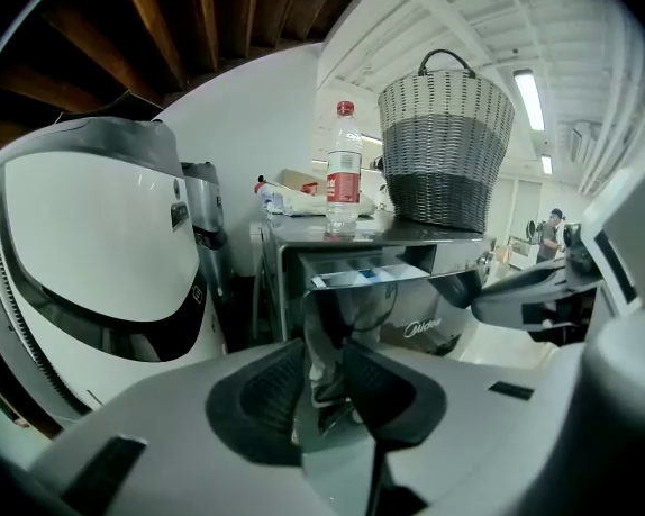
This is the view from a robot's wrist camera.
the spot at [460, 250] depth:
23.9 cm
farther from lens, the tall woven basket or the spot at [218, 210]:
the spot at [218, 210]
the spot at [433, 273] z distance from camera:
22.3 cm
